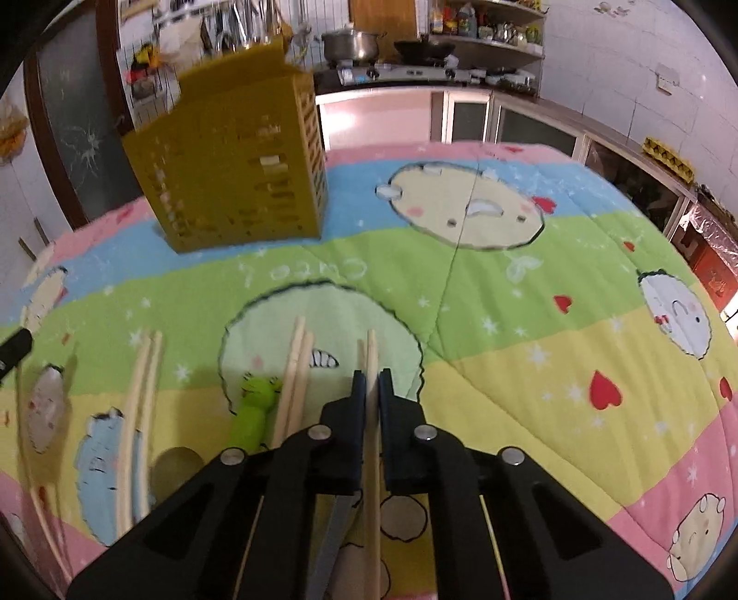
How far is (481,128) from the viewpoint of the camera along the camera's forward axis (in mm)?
1218

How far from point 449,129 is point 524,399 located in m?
1.390

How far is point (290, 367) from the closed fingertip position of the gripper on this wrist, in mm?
45

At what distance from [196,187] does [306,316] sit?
0.459ft

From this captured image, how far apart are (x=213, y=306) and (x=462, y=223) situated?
7.82 inches

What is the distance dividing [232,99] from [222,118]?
0.016 meters

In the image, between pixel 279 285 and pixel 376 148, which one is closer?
pixel 279 285

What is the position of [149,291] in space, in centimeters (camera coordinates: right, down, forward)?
(-19.3, -1.0, 19.3)

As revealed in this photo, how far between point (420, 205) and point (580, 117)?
5.077 ft

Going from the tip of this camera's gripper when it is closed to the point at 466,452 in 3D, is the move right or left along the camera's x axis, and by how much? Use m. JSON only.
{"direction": "right", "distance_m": 0.025}

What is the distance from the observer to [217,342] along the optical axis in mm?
157

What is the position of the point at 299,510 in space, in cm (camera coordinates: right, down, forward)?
(-1.5, 4.3, 4.6)

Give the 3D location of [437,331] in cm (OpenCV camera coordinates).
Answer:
(3.8, 1.6, 15.6)

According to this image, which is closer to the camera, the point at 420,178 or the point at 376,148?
the point at 420,178

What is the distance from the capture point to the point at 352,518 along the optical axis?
9.7cm

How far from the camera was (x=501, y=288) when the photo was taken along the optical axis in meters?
0.169

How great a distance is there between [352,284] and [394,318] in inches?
1.49

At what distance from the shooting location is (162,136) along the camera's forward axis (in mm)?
139

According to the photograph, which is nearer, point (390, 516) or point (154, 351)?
point (390, 516)

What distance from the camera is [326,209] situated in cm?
24.3

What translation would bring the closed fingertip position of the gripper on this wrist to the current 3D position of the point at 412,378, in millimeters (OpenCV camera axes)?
(20, 2, 10)

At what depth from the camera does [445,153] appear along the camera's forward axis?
304 mm

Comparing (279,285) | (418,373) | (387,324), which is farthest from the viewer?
(279,285)

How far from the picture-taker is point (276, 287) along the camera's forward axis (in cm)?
18.5

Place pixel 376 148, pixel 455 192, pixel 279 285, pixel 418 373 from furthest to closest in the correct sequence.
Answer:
1. pixel 376 148
2. pixel 455 192
3. pixel 279 285
4. pixel 418 373

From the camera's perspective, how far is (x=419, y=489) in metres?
0.063

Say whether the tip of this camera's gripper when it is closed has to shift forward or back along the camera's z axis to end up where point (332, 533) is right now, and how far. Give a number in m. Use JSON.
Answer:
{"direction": "back", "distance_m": 0.038}
